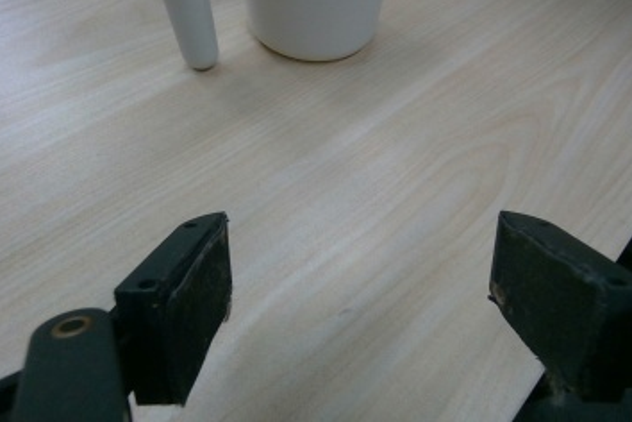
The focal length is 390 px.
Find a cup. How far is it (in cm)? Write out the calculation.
Pixel: (315, 25)
Edge pixels: (250, 26), (375, 26)
Size in the image = 375 - 250 = 125 px
Real size ~ 6.4 cm
Distance = focal length * real size / size in the image = 390 * 6.4 / 125 = 20.0 cm
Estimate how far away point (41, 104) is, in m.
0.171
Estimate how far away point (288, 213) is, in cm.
15.1
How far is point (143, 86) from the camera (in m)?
0.182
